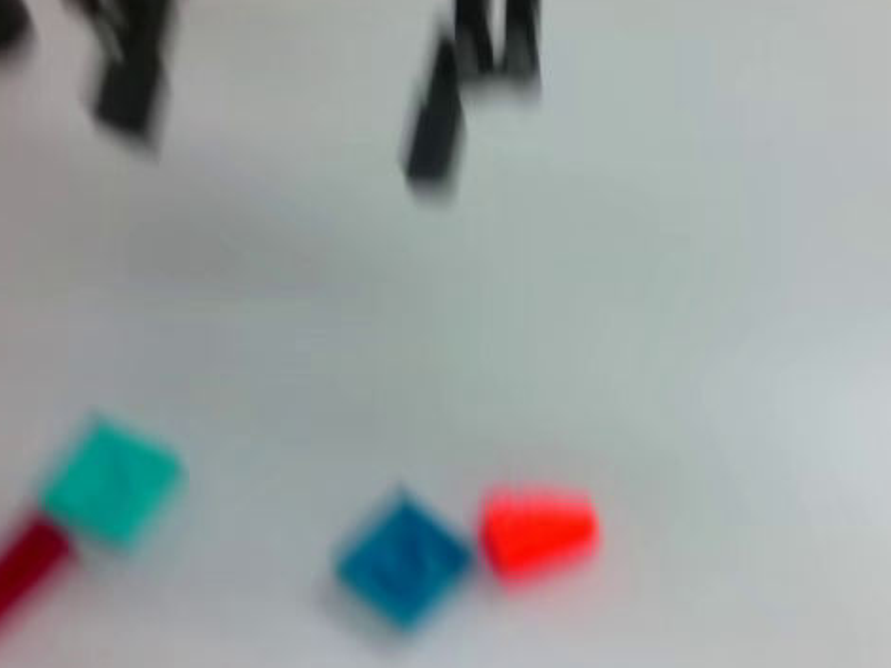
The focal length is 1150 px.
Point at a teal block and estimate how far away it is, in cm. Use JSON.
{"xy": [110, 488], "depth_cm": 33.4}
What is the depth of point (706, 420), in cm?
37.5
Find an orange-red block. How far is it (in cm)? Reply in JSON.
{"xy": [535, 530], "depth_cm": 33.7}
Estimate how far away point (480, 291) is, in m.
0.395
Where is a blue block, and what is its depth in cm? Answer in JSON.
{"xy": [408, 562], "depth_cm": 33.2}
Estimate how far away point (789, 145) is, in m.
0.441
